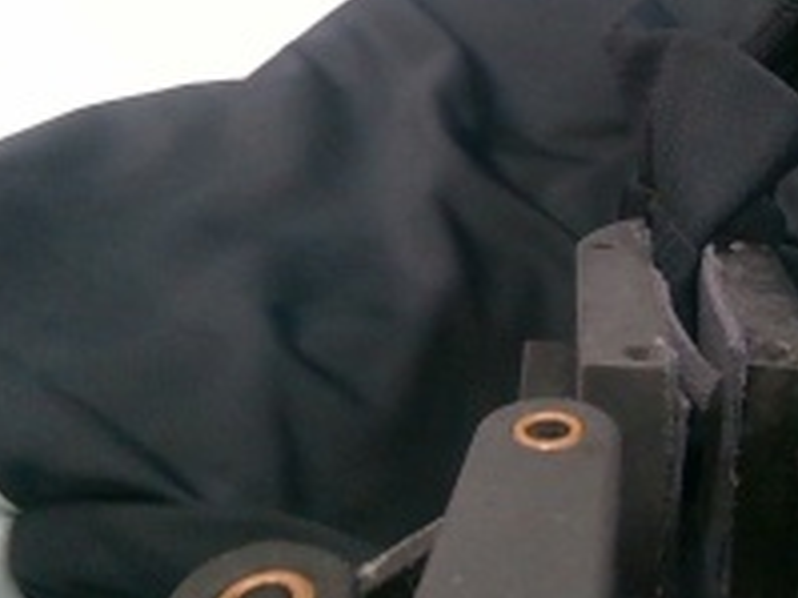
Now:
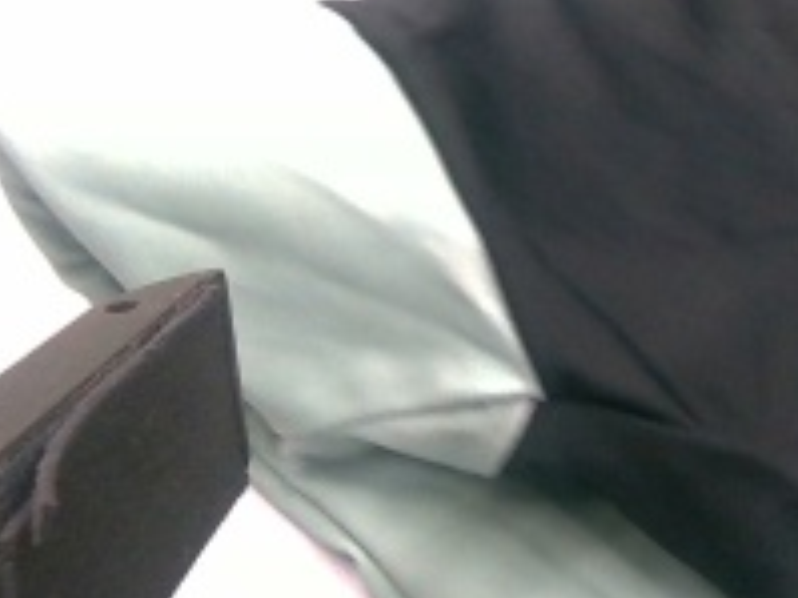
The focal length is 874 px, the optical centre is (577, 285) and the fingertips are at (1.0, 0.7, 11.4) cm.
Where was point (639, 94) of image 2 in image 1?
[234, 209]
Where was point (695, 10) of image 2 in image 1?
[335, 128]
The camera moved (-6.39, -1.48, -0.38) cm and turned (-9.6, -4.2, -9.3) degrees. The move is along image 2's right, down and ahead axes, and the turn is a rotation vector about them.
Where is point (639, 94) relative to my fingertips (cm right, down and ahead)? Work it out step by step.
In image 1: (234, 209)
Lens distortion: small
Corrected for the turn = (234, 209) rotated by (9.6, 4.2, 9.3) degrees = (324, 12)
Parallax in x = 324 - 639 = -315 px
Pixels from centre = 324 - 577 = -253 px
Depth = (focal length · move right - pixels from centre · move ahead) / parallax = (874 · (-6.39) - (-253) · (-0.38)) / (-315) = (-5584.86 - 96.14) / (-315) = -5681 / (-315) = 18.0 cm
Right of the camera = (x - centre x) · depth / focal length = (639 - 577) · 18.0 / 874 = 1.3 cm
Down from the camera = (y - centre y) · depth / focal length = (94 - 285) · 18.0 / 874 = -3.9 cm
From the fingertips = (right, down, depth) - fingertips = (1.3, -3.9, 18.0) - (1.0, 0.7, 11.4) = (0.3, -4.6, 6.6) cm
Between the fingers? no
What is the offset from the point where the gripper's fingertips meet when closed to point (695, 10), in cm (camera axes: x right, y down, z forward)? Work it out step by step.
In image 1: (335, 128)
Lens distortion: small
Corrected for the turn = (335, 128) rotated by (9.6, 4.2, 9.3) degrees = (434, -59)
Parallax in x = 434 - 695 = -261 px
Pixels from centre = 434 - 577 = -143 px
Depth = (focal length · move right - pixels from centre · move ahead) / parallax = (874 · (-6.39) - (-143) · (-0.38)) / (-261) = (-5584.86 - 54.34) / (-261) = -5639.2 / (-261) = 21.6 cm
Right of the camera = (x - centre x) · depth / focal length = (695 - 577) · 21.6 / 874 = 2.9 cm
Down from the camera = (y - centre y) · depth / focal length = (10 - 285) · 21.6 / 874 = -6.8 cm
From the fingertips = (right, down, depth) - fingertips = (2.9, -6.8, 21.6) - (1.0, 0.7, 11.4) = (1.9, -7.5, 10.2) cm
Between the fingers? no
